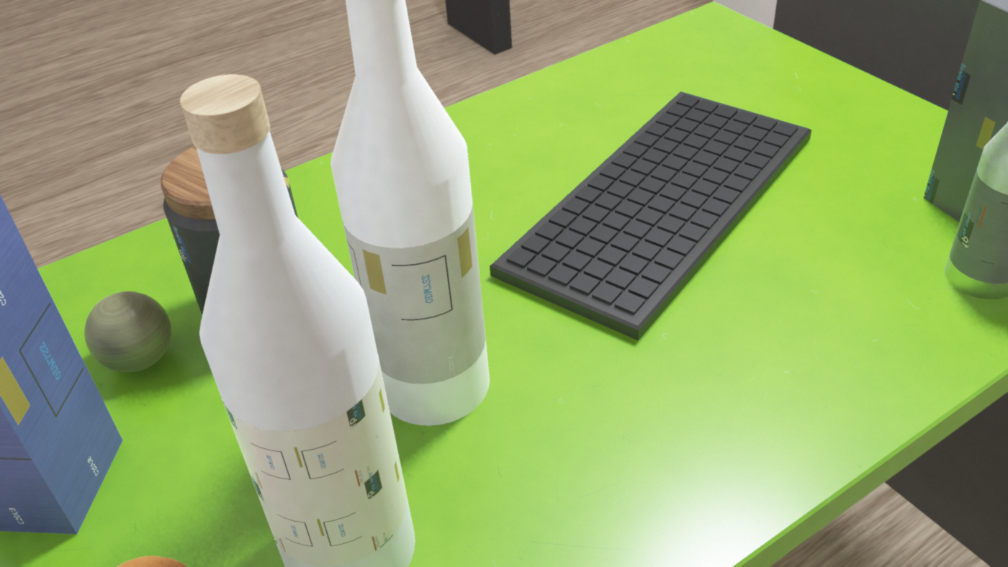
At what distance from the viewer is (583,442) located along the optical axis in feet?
1.99

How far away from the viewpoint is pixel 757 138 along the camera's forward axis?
0.82m

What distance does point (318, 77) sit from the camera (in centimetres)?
233.0

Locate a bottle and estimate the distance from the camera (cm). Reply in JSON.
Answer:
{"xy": [294, 352], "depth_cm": 40.6}

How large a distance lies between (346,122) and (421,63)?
6.256 feet

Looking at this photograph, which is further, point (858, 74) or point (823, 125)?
point (858, 74)

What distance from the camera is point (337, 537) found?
1.600 feet

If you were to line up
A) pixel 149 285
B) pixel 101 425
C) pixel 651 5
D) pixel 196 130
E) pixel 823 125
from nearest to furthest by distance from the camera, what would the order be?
pixel 196 130
pixel 101 425
pixel 149 285
pixel 823 125
pixel 651 5

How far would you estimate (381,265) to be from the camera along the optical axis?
537mm

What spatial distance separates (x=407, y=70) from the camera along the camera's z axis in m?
0.49

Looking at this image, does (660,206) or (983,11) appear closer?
(983,11)

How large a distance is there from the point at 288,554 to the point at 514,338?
0.774ft

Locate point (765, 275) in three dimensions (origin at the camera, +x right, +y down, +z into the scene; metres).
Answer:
(0.196, -0.006, 0.716)

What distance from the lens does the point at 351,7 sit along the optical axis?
46.4 cm

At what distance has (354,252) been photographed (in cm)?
54.7

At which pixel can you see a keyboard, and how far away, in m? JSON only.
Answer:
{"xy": [651, 212], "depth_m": 0.755}

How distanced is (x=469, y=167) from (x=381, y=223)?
0.34m

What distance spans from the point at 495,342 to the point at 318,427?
25.9cm

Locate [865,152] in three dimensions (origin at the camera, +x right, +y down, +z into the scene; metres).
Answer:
(0.314, -0.114, 0.829)
